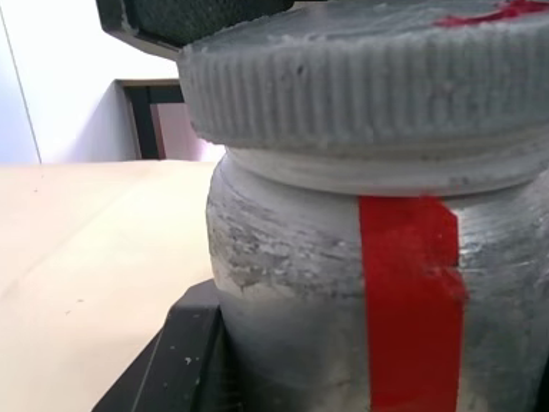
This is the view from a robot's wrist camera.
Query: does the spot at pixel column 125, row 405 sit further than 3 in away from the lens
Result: no
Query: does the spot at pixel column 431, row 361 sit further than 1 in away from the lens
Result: yes
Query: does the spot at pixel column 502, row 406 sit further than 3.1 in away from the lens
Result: no
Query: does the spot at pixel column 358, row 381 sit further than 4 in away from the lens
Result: no
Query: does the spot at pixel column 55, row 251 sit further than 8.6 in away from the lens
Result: yes
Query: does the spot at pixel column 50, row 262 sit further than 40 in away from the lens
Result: no
